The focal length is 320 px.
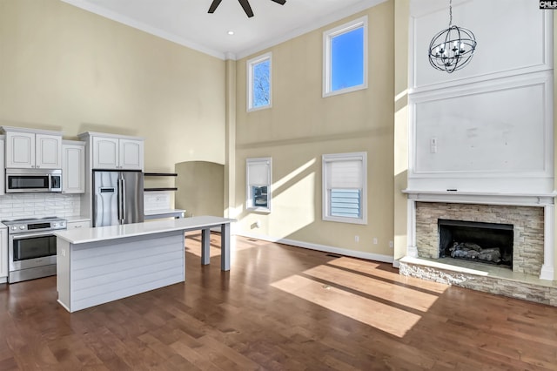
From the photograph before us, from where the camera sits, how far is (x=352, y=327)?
11.0 feet

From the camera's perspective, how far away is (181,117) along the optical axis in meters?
7.88

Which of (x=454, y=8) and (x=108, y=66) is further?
(x=108, y=66)

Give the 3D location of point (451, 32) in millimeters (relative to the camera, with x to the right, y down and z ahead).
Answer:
(2722, -2407, 5016)

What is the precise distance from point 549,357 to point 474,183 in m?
2.63

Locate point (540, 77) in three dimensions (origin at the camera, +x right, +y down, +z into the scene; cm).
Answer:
(353, -145, 430)

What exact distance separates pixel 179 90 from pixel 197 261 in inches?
169

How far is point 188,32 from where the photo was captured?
746cm

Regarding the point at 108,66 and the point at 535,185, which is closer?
the point at 535,185

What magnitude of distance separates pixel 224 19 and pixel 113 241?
5204 millimetres

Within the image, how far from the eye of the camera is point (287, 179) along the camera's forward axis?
753 cm

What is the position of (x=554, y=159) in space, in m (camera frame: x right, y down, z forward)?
(3.62, -0.34, 4.17)

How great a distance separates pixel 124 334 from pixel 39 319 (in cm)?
116

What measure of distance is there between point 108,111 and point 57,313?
430 centimetres

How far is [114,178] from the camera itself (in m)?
6.00

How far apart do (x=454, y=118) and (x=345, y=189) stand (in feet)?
7.66

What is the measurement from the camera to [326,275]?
5129 millimetres

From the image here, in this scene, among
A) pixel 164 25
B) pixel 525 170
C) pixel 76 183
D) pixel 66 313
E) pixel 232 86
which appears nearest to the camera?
pixel 66 313

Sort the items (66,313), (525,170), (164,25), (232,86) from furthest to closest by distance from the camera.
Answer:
(232,86) > (164,25) > (525,170) > (66,313)

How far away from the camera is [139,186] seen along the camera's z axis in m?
6.38

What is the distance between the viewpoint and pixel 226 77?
8.75 metres

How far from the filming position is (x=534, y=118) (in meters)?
4.35

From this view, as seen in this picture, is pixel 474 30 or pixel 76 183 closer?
pixel 474 30
